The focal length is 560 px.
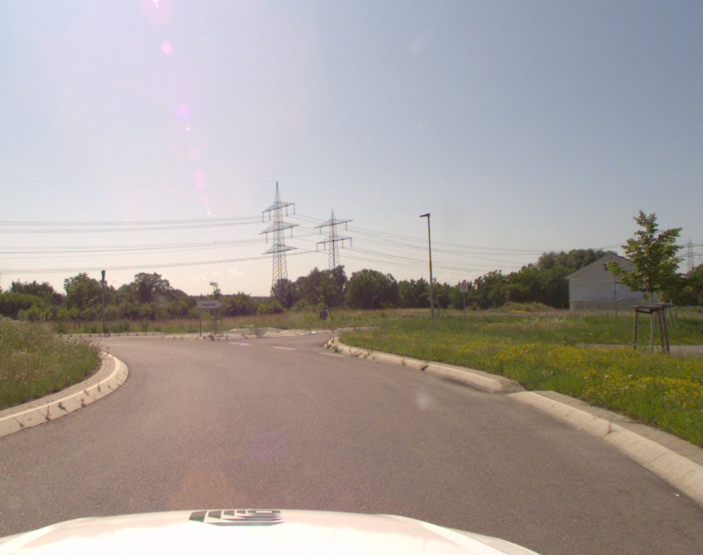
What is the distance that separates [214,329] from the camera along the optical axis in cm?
2797

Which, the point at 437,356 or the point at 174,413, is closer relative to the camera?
the point at 174,413

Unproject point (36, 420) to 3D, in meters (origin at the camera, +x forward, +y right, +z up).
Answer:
(6.41, -4.00, -1.80)

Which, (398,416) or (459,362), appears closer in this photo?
(398,416)

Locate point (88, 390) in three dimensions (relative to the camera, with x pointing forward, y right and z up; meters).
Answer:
(8.12, -4.15, -1.76)

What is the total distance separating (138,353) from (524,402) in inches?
465

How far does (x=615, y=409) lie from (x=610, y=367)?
8.19 feet

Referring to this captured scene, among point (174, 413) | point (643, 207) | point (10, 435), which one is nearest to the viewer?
point (10, 435)

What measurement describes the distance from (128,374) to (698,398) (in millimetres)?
9395

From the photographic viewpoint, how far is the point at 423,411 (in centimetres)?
796

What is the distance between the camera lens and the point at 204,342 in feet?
70.3

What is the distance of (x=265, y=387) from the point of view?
9.84m

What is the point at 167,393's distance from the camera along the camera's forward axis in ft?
29.4

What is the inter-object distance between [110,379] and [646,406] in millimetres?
8012

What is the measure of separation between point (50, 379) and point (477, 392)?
715 cm

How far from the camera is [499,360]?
11.7 m

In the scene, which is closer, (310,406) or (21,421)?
(21,421)

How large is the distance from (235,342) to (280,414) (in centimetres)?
1421

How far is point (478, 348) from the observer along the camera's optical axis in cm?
1262

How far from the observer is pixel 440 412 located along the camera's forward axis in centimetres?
804

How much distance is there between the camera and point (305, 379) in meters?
11.0

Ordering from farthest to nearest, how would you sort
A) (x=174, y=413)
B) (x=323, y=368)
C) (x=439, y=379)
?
(x=323, y=368)
(x=439, y=379)
(x=174, y=413)

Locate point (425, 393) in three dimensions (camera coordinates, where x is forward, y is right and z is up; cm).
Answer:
(963, 112, -189)
